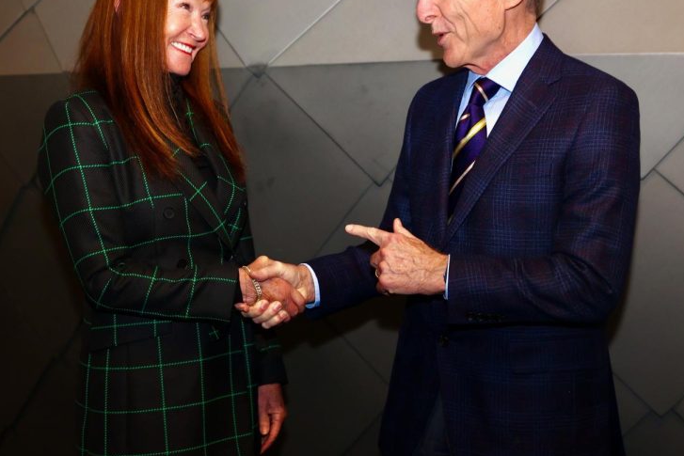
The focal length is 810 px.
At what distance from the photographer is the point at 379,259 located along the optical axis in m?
1.66

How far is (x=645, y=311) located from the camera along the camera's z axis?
77.6 inches

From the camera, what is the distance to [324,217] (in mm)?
2341

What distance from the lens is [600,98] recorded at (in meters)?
1.51

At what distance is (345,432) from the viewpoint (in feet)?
7.89

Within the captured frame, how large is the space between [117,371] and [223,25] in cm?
113

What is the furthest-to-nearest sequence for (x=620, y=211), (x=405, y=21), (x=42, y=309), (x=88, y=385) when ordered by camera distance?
(x=42, y=309) > (x=405, y=21) > (x=88, y=385) > (x=620, y=211)

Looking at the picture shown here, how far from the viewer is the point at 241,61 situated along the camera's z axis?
2347 mm

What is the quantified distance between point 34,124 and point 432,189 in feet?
5.11

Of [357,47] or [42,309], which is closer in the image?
[357,47]

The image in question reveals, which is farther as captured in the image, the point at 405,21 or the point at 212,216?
the point at 405,21

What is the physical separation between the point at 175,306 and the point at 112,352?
0.19 metres

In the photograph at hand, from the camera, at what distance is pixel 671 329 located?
6.39ft

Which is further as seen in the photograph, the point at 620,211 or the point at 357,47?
the point at 357,47

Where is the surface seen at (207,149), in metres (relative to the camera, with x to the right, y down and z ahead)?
(-0.31, -0.18, 1.85)

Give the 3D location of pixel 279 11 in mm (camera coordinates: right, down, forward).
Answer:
(-178, -620, 2292)

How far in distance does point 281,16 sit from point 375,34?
11.8 inches

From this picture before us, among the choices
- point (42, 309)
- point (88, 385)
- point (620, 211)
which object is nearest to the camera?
point (620, 211)

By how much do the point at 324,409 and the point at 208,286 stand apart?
2.98 feet

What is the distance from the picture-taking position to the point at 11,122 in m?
2.72

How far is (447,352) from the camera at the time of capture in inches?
64.6

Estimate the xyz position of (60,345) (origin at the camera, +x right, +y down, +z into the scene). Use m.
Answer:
(-0.95, 0.40, 2.78)

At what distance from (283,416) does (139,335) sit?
0.50 meters
